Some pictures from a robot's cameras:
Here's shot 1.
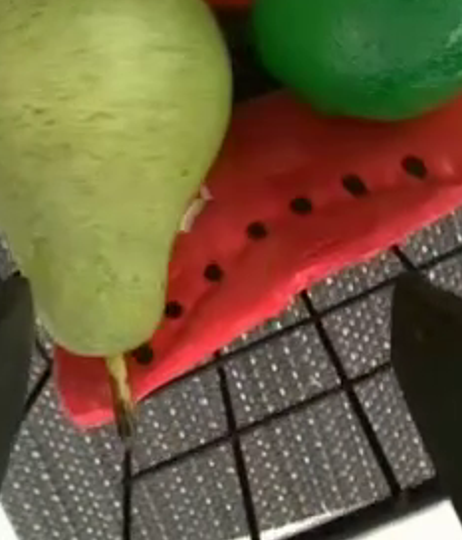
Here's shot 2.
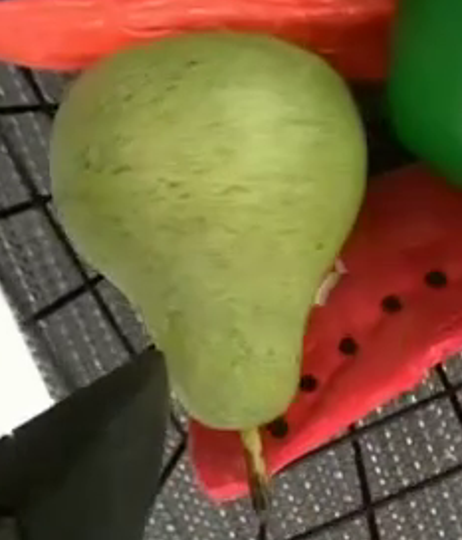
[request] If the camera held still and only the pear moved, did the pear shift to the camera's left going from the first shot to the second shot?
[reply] no
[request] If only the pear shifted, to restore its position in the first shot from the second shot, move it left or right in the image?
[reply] left
